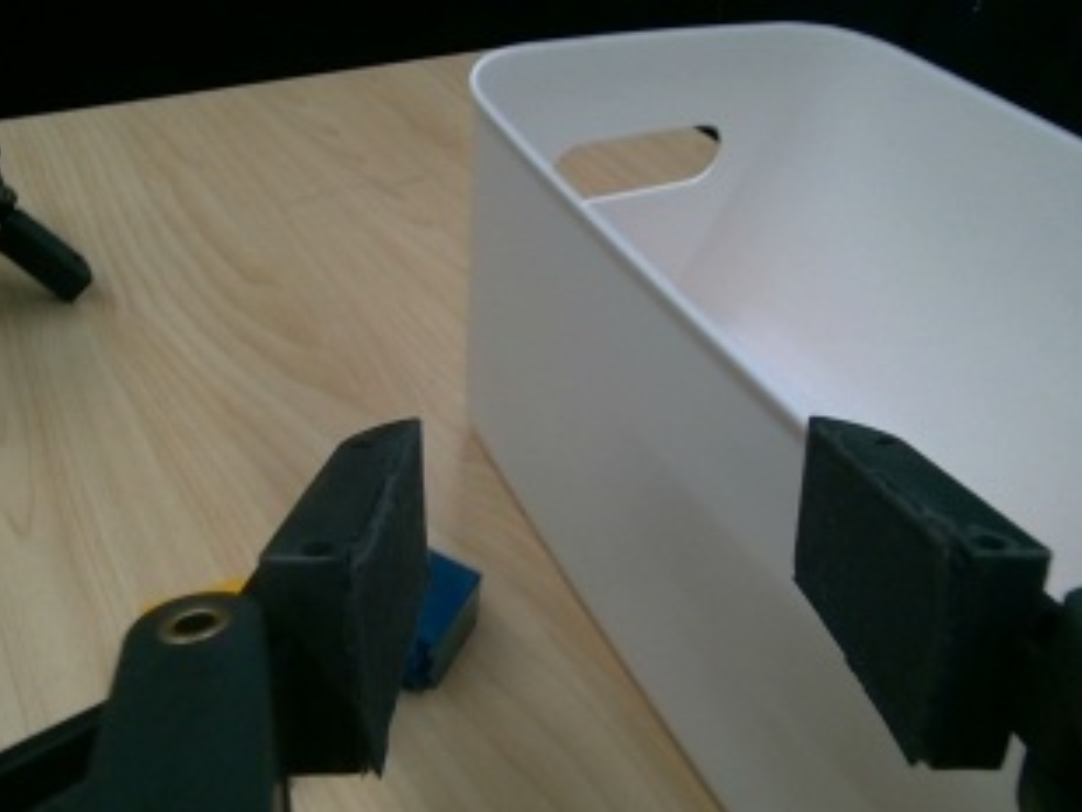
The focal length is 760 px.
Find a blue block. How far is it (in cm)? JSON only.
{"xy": [442, 614], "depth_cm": 23.1}
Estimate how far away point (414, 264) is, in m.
0.403
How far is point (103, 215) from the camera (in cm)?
40.0
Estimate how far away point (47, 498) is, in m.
0.277
